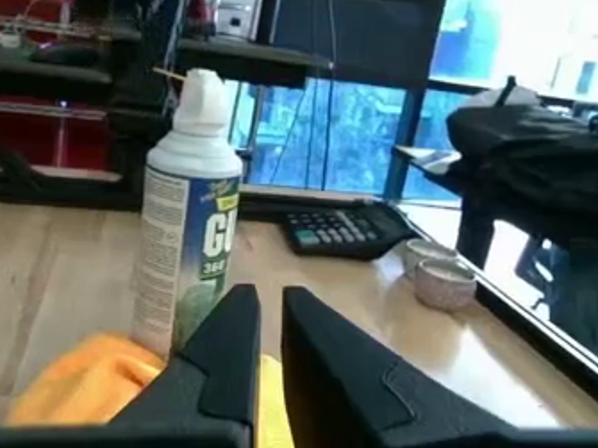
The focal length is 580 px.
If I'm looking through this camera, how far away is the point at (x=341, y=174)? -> That's 383.3 centimetres.
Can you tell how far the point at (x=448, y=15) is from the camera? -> It's roughly 376.6 centimetres from the lens.
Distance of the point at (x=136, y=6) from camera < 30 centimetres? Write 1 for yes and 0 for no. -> 0
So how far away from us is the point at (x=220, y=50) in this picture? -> Its depth is about 114.6 centimetres.
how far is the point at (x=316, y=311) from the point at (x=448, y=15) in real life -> They're about 401.7 centimetres apart.
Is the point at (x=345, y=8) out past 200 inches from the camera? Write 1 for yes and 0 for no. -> 0
